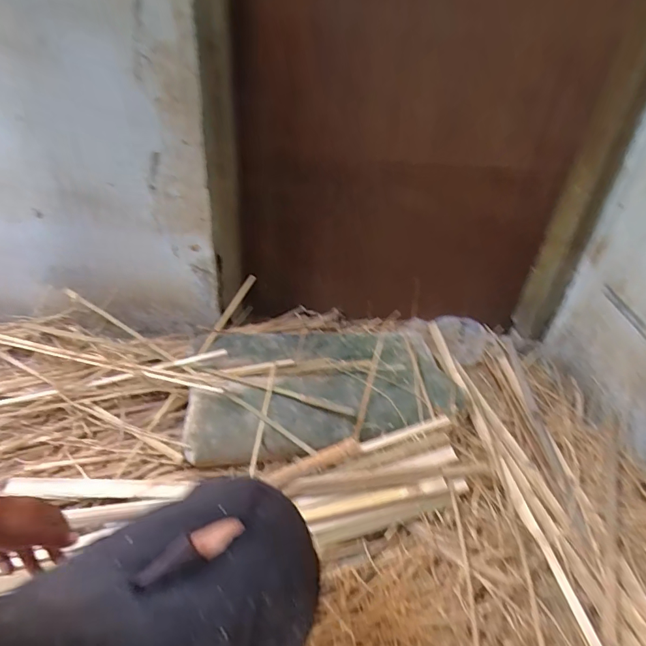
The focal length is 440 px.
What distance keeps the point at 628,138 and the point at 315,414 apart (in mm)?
833

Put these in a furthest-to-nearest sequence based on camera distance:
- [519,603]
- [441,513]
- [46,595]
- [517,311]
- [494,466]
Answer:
1. [517,311]
2. [494,466]
3. [441,513]
4. [519,603]
5. [46,595]

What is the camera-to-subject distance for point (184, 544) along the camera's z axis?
1.095 feet

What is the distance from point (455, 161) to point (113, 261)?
87.1 cm

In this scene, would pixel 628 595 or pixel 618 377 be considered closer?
pixel 628 595

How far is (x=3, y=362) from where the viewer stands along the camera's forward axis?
1044 millimetres

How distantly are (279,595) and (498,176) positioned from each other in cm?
109.1

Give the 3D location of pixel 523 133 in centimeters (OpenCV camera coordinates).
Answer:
(47.4, -44.8, 104.7)

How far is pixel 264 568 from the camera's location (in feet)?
1.147

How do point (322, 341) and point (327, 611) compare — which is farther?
point (322, 341)

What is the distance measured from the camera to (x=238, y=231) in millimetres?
1175

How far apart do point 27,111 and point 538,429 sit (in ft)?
4.107

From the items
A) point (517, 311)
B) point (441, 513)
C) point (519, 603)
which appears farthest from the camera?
point (517, 311)

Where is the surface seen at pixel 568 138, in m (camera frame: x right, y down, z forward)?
(0.585, -0.441, 1.054)

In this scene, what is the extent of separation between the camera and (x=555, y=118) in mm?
1017

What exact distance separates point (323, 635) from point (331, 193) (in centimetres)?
88.0

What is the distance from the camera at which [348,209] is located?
111.9cm

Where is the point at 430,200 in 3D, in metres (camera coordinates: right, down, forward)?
(0.281, -0.319, 1.154)

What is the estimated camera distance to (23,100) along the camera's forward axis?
0.872m

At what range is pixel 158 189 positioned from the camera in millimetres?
965

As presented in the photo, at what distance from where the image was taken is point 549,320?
1.189 meters

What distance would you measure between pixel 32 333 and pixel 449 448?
104.9 centimetres

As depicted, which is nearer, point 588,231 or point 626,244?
point 626,244
